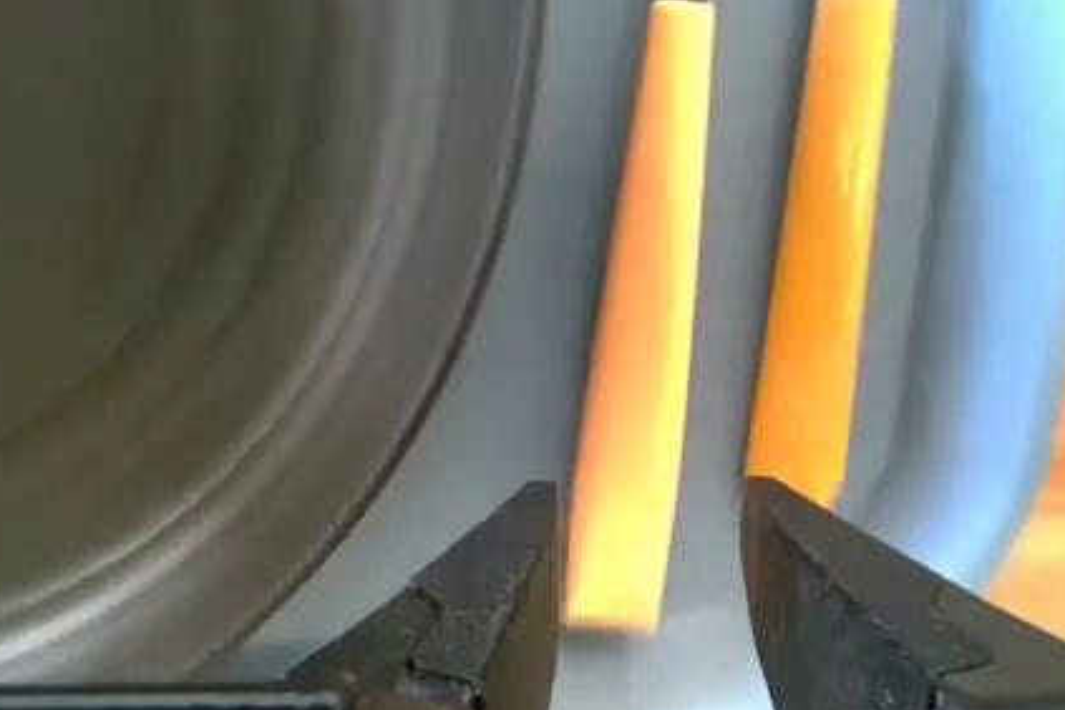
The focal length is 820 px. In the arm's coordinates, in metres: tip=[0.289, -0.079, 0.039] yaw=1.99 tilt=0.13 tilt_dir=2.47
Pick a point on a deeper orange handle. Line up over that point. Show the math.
Deeper orange handle: at (630, 436)
Where the gripper would land: (619, 419)
Gap right in the picture ~ 0.003 m
Gap up in the picture ~ -0.003 m
Picture right, in the arm's axes = (cos(yaw), sin(yaw)) = (cos(1.99), sin(1.99)) = (-0.407, 0.913)
Picture up, in the arm's axes = (-sin(yaw), cos(yaw)) = (-0.913, -0.407)
Move = gap right * picture right + gap up * picture up = 0.003 * (-0.407, 0.913) + (-0.003) * (-0.913, -0.407) = (0.002, 0.004) m
Target = tip + move = (0.289, -0.079) + (0.002, 0.004) = (0.291, -0.075) m
Length of the move = sqrt(0.002**2 + 0.004**2) = 0.004 m
Lined up before moving (within 0.02 m)? 0.004 < 0.02, so yes
